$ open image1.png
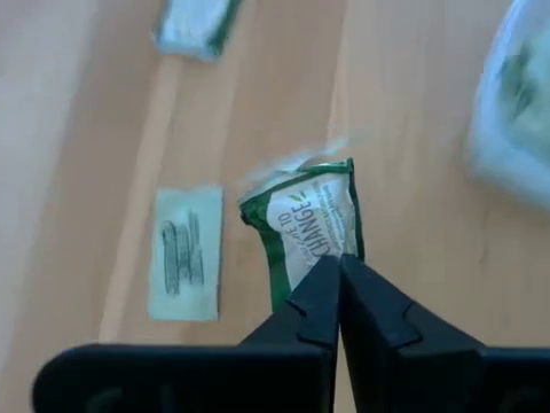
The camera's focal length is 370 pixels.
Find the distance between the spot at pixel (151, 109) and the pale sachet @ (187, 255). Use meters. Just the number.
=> 0.079
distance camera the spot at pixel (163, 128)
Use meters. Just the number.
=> 0.193
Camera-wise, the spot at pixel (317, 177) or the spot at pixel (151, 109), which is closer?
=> spot at pixel (317, 177)
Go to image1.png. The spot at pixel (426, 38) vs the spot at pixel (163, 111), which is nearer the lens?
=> spot at pixel (426, 38)
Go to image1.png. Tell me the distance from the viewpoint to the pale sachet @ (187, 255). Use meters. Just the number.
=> 0.176
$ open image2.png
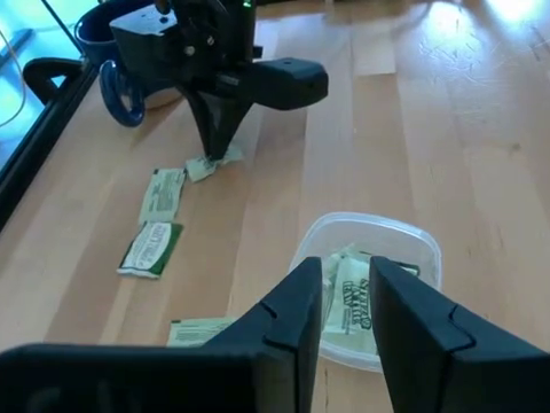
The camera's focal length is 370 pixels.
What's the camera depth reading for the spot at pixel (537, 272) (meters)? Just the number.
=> 0.241
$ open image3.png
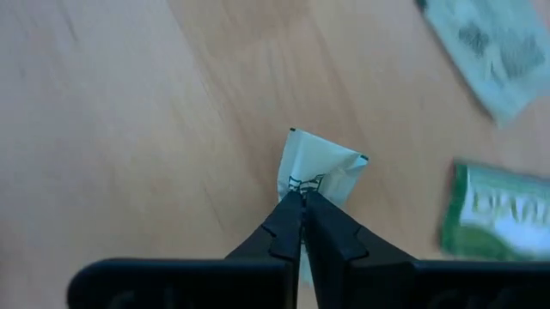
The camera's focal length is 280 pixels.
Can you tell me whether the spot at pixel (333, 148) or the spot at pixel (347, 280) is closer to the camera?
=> spot at pixel (347, 280)
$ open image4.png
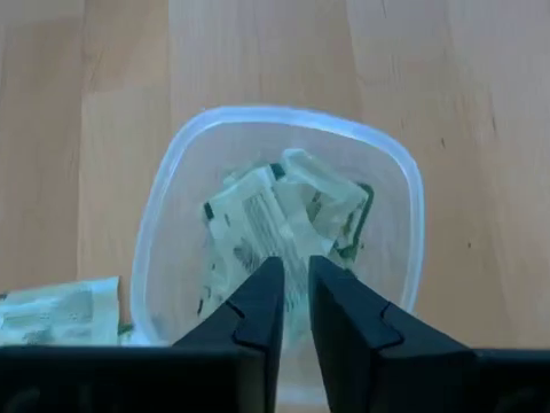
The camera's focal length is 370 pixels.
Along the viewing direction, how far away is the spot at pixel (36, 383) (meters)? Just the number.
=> 0.035
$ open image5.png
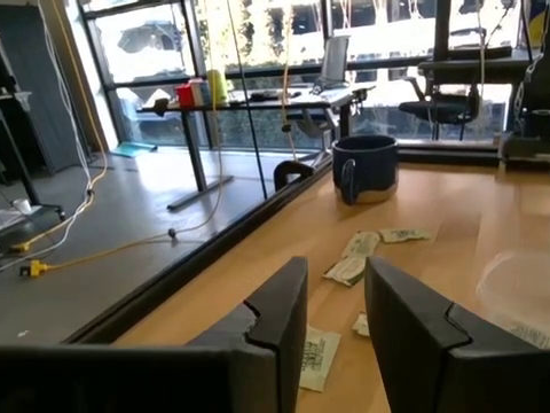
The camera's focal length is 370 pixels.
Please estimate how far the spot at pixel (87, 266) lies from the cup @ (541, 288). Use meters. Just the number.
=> 2.512
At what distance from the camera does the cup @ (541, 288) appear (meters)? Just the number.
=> 0.340
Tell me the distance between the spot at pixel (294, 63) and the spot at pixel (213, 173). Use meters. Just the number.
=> 1.323
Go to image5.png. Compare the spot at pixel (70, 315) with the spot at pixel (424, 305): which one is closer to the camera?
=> spot at pixel (424, 305)
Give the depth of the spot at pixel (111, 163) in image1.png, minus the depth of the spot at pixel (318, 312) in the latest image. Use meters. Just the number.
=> -0.161
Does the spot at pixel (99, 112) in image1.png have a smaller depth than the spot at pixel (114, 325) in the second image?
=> yes
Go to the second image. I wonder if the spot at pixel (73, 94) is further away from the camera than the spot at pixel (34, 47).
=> no
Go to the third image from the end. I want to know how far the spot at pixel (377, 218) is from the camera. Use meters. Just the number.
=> 0.113
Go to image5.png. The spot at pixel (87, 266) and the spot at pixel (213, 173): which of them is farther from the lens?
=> spot at pixel (213, 173)
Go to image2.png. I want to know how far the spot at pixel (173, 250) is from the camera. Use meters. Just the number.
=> 0.315
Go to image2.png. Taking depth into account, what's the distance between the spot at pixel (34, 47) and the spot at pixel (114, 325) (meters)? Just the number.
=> 3.297
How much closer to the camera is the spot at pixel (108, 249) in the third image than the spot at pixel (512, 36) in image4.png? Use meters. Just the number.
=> 0.067
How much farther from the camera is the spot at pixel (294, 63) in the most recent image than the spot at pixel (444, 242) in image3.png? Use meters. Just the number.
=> 3.280
